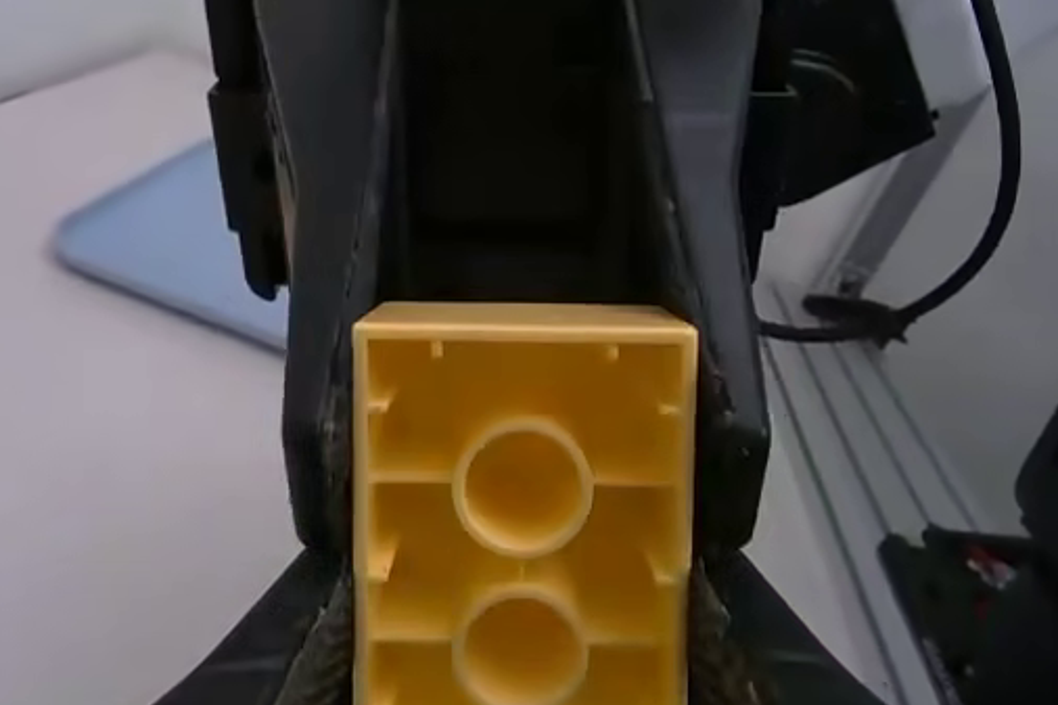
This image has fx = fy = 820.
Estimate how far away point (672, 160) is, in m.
0.095
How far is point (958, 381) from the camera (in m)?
0.766
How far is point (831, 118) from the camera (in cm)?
20.8
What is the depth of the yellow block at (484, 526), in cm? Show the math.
Real span ~ 3.1 cm
Edges: (356, 526), (688, 526)
Span in pixels = 688 - 356 = 332 px
Depth = focal length * real span / span in pixels = 820 * 3.1 / 332 = 7.7 cm
